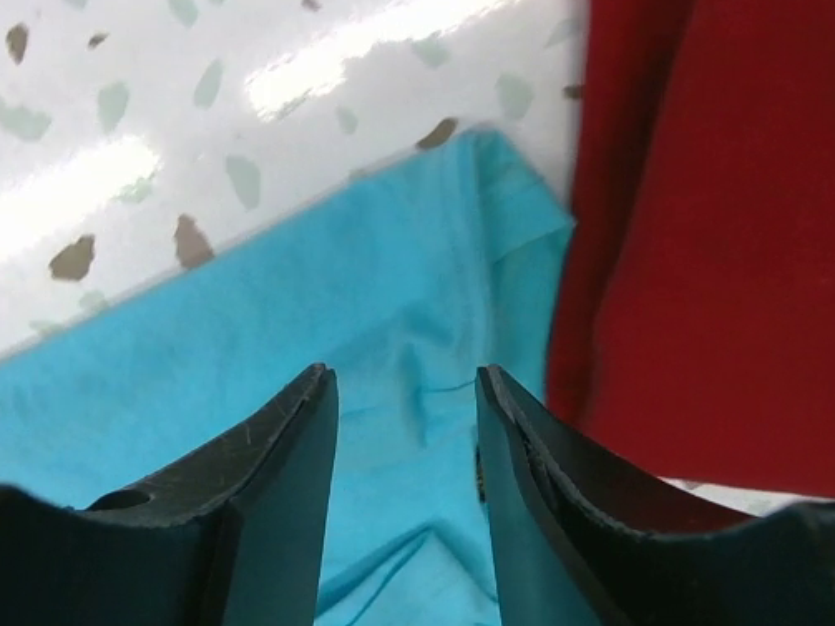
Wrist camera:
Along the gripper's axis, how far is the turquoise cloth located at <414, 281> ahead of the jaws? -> 62 mm.
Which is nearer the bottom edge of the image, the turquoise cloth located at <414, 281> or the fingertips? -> The fingertips.
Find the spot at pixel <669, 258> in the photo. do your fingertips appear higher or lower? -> Lower.
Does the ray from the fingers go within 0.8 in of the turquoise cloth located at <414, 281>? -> Nope.
